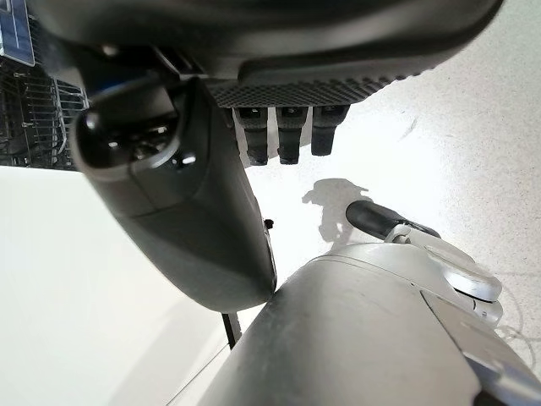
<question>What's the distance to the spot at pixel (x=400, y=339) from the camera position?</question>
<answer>70 mm</answer>
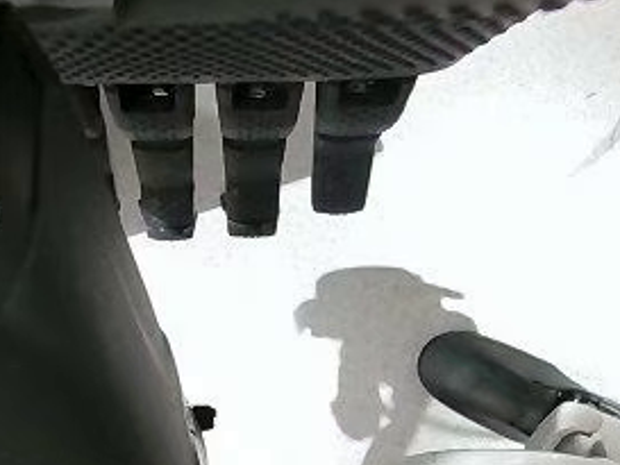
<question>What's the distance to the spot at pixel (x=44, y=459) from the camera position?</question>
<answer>59 mm</answer>
